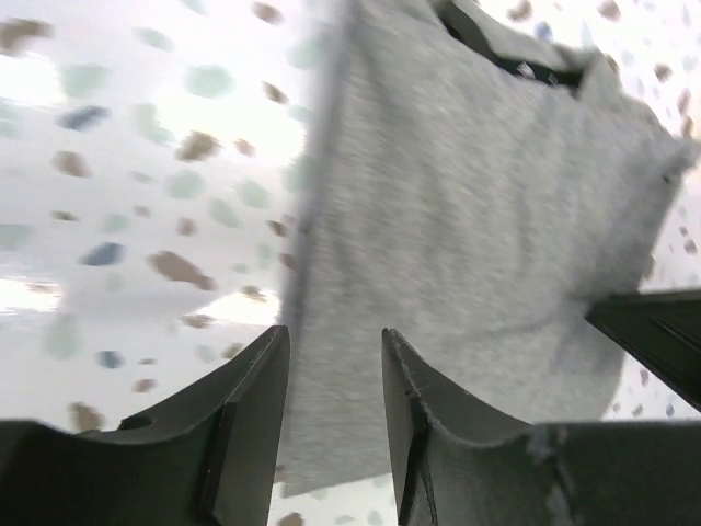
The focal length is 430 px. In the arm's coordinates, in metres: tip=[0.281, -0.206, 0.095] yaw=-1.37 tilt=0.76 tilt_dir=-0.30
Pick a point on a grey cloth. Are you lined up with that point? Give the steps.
Grey cloth: at (495, 199)
Spot straight below the gripper: (273, 284)
Error right in the image: about 0.117 m
Error up in the image: about 0.044 m
Image right, in the arm's axes = (cos(yaw), sin(yaw)) = (cos(-1.37), sin(-1.37)) = (0.199, -0.980)
Image up, in the arm's axes = (-sin(yaw), cos(yaw)) = (0.980, 0.199)
Move = error right * image right + error up * image up = 0.117 * (0.199, -0.980) + 0.044 * (0.980, 0.199) = (0.066, -0.106) m
New position = tip + move = (0.281, -0.206) + (0.066, -0.106) = (0.347, -0.312) m
Distance to move = sqrt(0.066^2 + (-0.106)^2) = 0.125 m
Lined up (within 0.02 m)? 0.125 >= 0.02, so no
